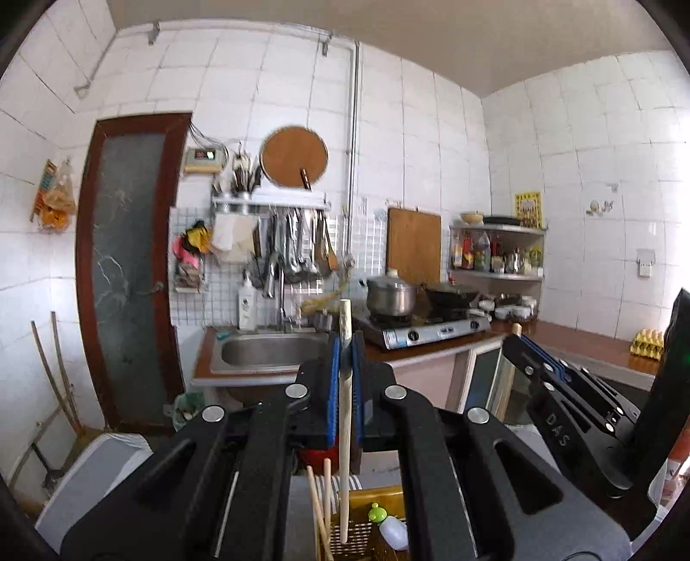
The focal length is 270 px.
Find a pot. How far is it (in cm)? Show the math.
Position in the image: (391, 297)
Opposite edges: (366, 302), (416, 287)
Apparent size = sqrt((416 - 366)**2 + (302 - 287)**2) = 52 px
Physical size ~ 23.9 cm
Depth = focal length * physical size / apparent size = 270 * 23.9 / 52 = 124.1 cm
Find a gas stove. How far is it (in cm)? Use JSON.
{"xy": [391, 334], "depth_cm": 104.7}
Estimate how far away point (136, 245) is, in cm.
103.9
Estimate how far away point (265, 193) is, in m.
1.219
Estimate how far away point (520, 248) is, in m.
1.629
